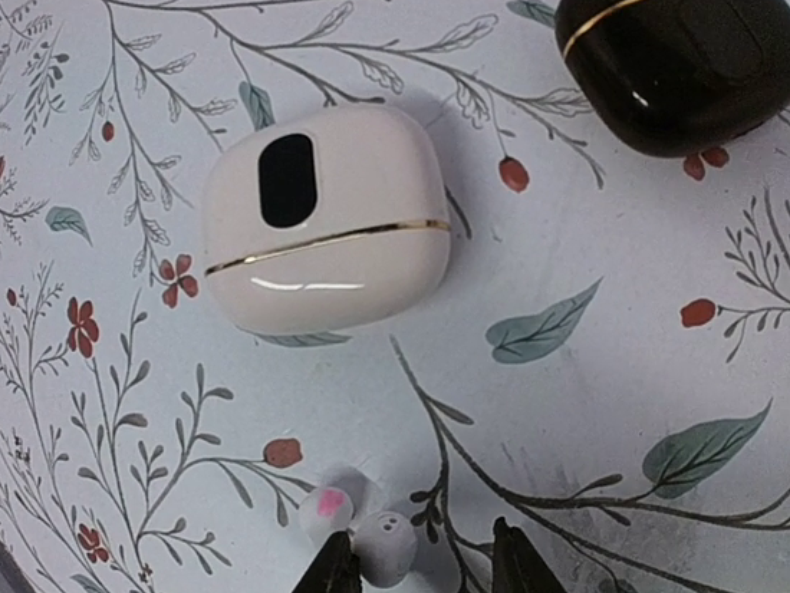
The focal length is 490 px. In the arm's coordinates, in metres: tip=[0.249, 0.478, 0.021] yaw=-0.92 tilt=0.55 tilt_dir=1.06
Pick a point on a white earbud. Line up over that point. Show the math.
White earbud: pixel (385, 536)
Going straight down, the gripper lands at: (435, 532)
Offset right in the image ≈ -0.011 m
Offset up in the image ≈ -0.001 m
Image right, in the arm's axes = (cos(yaw), sin(yaw)) = (cos(-0.92), sin(-0.92)) = (0.606, -0.796)
Image up, in the arm's axes = (-sin(yaw), cos(yaw)) = (0.796, 0.606)
Move = offset right × image right + offset up × image up = -0.011 × (0.606, -0.796) + (-0.001) × (0.796, 0.606) = (-0.007, 0.008) m
Goal = tip + move = (0.249, 0.478) + (-0.007, 0.008) = (0.242, 0.486) m
Distance to move = √((-0.007)² + 0.008²) = 0.011 m
Lined up already (within 0.02 m)? 0.011 < 0.02, so yes
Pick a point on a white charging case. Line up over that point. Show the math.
White charging case: pixel (325, 213)
Going straight down, the gripper lands at: (435, 532)
Offset right in the image ≈ -0.013 m
Offset up in the image ≈ 0.067 m
Image right, in the arm's axes = (cos(yaw), sin(yaw)) = (cos(-0.92), sin(-0.92)) = (0.606, -0.796)
Image up, in the arm's axes = (-sin(yaw), cos(yaw)) = (0.796, 0.606)
Move = offset right × image right + offset up × image up = -0.013 × (0.606, -0.796) + 0.067 × (0.796, 0.606) = (0.045, 0.051) m
Goal = tip + move = (0.249, 0.478) + (0.045, 0.051) = (0.294, 0.529) m
Distance to move = √(0.045² + 0.051²) = 0.068 m
Lined up already (within 0.02 m)? 0.068 ≥ 0.02, so no
